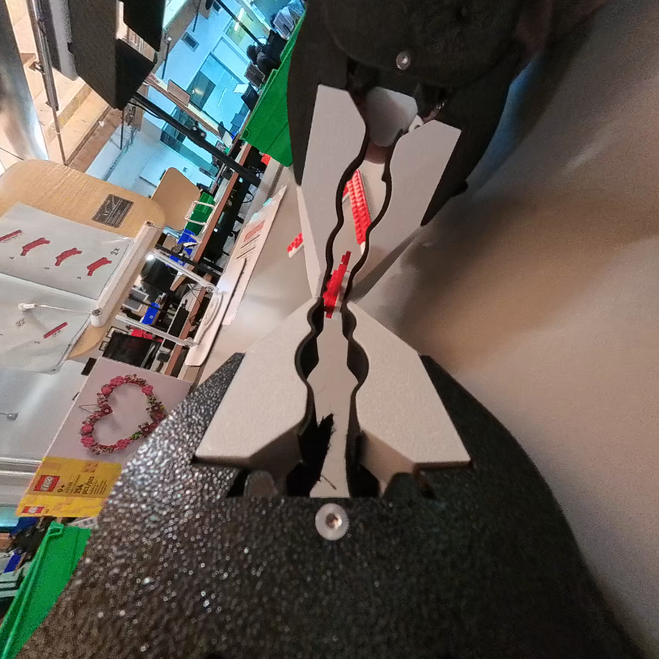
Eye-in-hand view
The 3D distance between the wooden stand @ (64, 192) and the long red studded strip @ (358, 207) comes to 54.9 cm.
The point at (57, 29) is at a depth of 46.6 cm.
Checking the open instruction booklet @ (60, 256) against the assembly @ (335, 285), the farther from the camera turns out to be the open instruction booklet.
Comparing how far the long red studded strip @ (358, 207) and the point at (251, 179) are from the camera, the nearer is the long red studded strip @ (358, 207).
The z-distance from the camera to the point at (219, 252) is 185.2 cm.
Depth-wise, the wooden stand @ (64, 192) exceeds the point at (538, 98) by 32.5 cm.
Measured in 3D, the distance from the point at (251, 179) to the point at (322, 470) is 83.2 cm.
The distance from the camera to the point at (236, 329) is 41.9 cm.
